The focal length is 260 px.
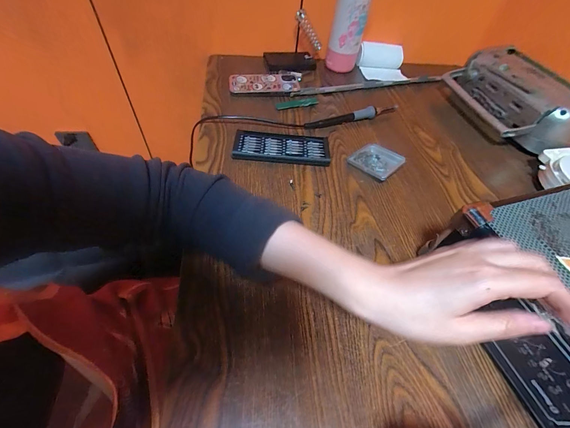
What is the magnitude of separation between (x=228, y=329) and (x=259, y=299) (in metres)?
0.042

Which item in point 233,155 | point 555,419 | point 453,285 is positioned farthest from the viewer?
point 233,155

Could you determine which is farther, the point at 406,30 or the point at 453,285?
the point at 406,30

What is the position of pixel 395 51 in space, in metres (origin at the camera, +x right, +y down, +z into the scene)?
(0.244, -0.358, 0.583)

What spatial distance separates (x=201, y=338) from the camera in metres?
0.260

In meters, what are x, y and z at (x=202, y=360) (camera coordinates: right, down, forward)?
(-0.077, 0.138, 0.249)

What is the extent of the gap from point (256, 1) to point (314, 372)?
0.568 meters

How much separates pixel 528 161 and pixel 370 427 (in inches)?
20.40

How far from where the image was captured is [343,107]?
0.540 metres

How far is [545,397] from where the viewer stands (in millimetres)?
222

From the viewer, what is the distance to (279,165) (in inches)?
16.52

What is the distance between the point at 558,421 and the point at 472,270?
17.5 cm

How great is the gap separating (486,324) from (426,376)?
0.404 ft

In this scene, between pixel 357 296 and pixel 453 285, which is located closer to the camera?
pixel 453 285

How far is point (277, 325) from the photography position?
0.275 meters

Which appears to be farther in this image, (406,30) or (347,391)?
(406,30)

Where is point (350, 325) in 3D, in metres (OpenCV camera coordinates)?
(0.068, 0.117, 0.279)

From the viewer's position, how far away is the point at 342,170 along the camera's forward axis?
0.419 m

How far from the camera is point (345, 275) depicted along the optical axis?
19.9 cm

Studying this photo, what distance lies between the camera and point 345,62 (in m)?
0.582

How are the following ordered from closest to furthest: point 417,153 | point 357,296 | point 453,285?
point 453,285, point 357,296, point 417,153

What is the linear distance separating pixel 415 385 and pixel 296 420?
118 mm

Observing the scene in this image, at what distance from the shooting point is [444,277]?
17.4 centimetres
